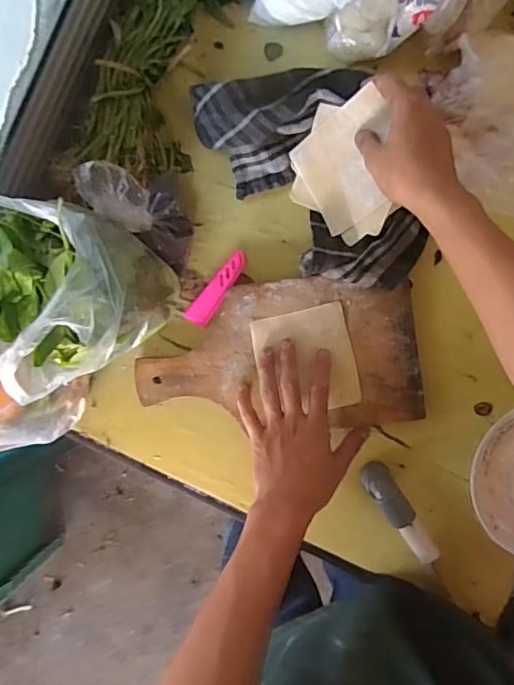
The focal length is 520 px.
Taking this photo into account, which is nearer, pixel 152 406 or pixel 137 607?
pixel 152 406

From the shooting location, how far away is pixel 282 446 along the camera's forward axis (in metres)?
0.510

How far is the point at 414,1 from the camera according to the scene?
1.560ft

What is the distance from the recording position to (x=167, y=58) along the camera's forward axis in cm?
55.8

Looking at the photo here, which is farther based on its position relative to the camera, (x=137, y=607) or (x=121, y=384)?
(x=137, y=607)

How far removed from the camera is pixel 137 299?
47.6cm

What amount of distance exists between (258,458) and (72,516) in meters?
1.124

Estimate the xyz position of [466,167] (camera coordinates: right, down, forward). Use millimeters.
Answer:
(202, -169, 501)

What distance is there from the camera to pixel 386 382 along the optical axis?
544 millimetres

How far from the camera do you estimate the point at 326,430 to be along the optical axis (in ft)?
1.687

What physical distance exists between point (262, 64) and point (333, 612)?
23.22 inches

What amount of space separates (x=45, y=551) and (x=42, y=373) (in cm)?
105.9

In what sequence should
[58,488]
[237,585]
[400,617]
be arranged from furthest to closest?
[58,488], [400,617], [237,585]

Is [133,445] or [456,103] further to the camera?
[133,445]

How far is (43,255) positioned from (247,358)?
21.9cm

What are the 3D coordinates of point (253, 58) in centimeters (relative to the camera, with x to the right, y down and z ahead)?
(-0.3, -30.7, 57.7)

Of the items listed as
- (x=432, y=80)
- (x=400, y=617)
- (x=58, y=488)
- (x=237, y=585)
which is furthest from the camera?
(x=58, y=488)

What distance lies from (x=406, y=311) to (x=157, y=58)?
0.364 m

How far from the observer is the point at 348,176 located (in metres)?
0.531

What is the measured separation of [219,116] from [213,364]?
0.252m

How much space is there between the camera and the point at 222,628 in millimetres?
381

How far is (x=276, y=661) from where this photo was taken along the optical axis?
19.68 inches

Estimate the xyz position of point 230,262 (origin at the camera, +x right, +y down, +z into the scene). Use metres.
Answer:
(-0.028, -0.085, 0.566)
